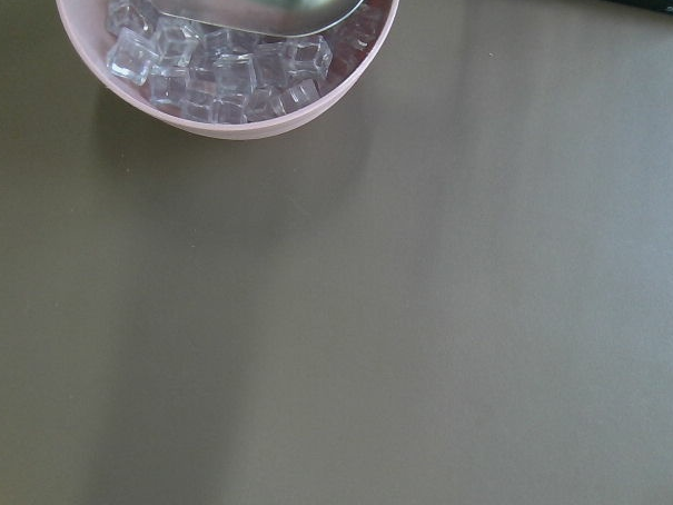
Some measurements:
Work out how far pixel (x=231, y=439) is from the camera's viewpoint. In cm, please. Around 35.3 centimetres
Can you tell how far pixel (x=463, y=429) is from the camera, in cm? Around 36.1 centimetres
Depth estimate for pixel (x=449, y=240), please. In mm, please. Around 376 millimetres
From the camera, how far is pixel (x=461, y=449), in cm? Around 35.9 centimetres
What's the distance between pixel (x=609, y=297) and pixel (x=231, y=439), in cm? Around 28.8 centimetres
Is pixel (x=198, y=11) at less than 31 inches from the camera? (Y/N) Y
